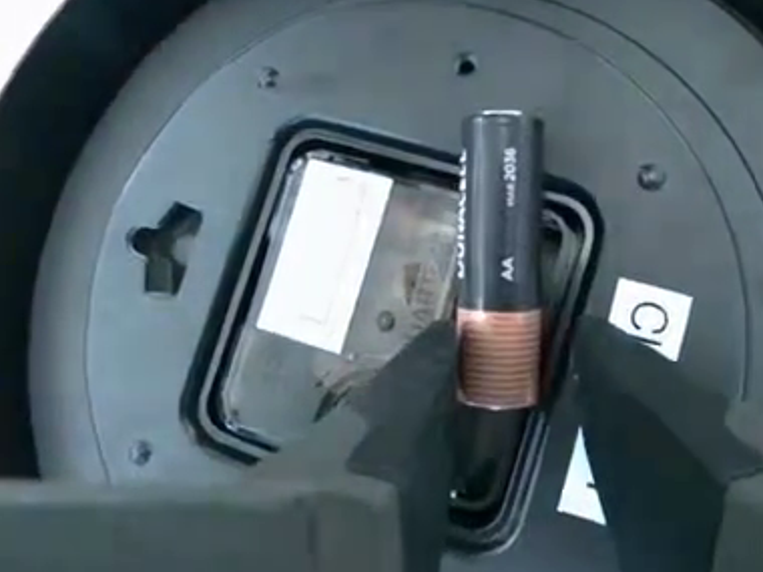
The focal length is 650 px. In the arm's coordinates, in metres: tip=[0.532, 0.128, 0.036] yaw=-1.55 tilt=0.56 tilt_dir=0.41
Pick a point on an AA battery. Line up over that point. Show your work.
AA battery: pixel (494, 281)
Going straight down, the gripper lands at: (530, 353)
Error right in the image: about -0.004 m
Error up in the image: about 0.011 m
Image right, in the arm's axes = (cos(yaw), sin(yaw)) = (cos(-1.55), sin(-1.55)) = (0.021, -1.000)
Image up, in the arm's axes = (-sin(yaw), cos(yaw)) = (1.000, 0.021)
Move = error right * image right + error up * image up = -0.004 * (0.021, -1.000) + 0.011 * (1.000, 0.021) = (0.011, 0.004) m
Goal = tip + move = (0.532, 0.128) + (0.011, 0.004) = (0.543, 0.132) m
Distance to move = sqrt(0.011^2 + 0.004^2) = 0.012 m
Lined up before the move (within 0.02 m)? 0.012 < 0.02, so yes
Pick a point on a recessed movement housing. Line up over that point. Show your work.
Recessed movement housing: pixel (350, 312)
Going straight down, the gripper lands at: (530, 353)
Error right in the image: about -0.035 m
Error up in the image: about 0.008 m
Image right, in the arm's axes = (cos(yaw), sin(yaw)) = (cos(-1.55), sin(-1.55)) = (0.021, -1.000)
Image up, in the arm's axes = (-sin(yaw), cos(yaw)) = (1.000, 0.021)
Move = error right * image right + error up * image up = -0.035 * (0.021, -1.000) + 0.008 * (1.000, 0.021) = (0.007, 0.035) m
Goal = tip + move = (0.532, 0.128) + (0.007, 0.035) = (0.539, 0.163) m
Distance to move = sqrt(0.007^2 + 0.035^2) = 0.036 m
Lined up before the move (within 0.02 m)? 0.036 >= 0.02, so no
